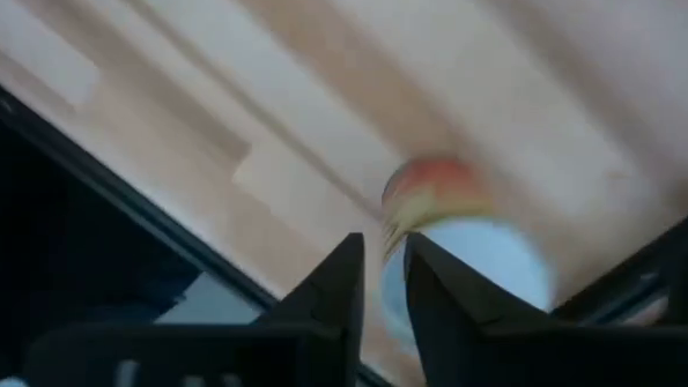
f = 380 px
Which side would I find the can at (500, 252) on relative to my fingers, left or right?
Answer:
Right.
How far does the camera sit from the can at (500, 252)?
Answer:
0.155 metres.
